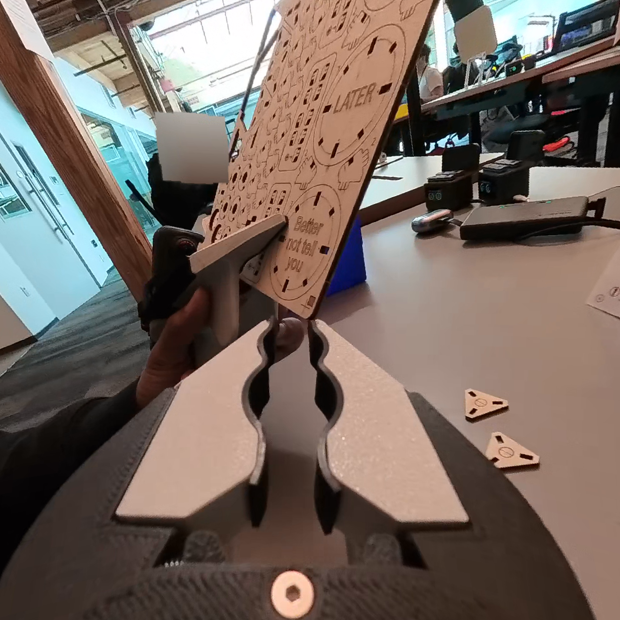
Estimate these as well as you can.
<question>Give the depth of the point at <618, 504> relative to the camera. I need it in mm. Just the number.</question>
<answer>166</answer>
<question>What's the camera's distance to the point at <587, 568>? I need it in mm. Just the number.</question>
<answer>146</answer>
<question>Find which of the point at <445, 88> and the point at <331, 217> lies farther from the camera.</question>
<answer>point at <445, 88></answer>
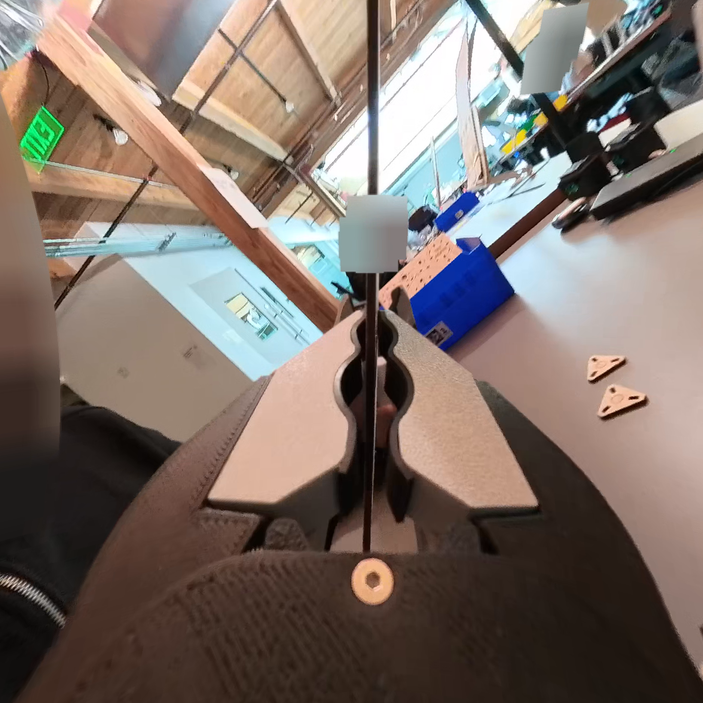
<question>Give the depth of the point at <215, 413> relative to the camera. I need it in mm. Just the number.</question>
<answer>4479</answer>
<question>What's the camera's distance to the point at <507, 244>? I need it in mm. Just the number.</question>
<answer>751</answer>
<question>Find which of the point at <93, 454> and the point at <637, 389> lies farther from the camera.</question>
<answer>point at <93, 454></answer>
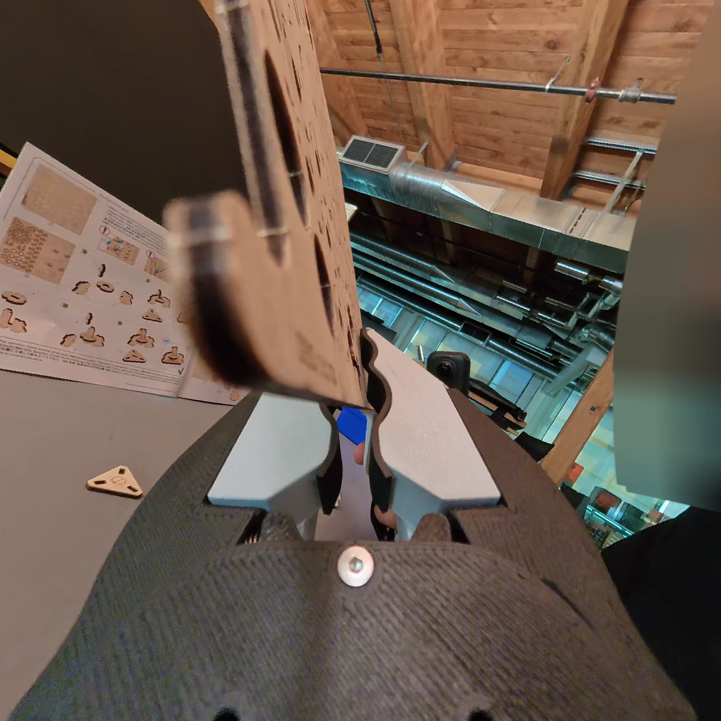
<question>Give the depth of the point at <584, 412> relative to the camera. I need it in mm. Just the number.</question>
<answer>2565</answer>
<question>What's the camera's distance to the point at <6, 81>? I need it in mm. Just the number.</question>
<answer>221</answer>
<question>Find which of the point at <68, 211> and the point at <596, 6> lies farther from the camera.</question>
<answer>point at <596, 6></answer>
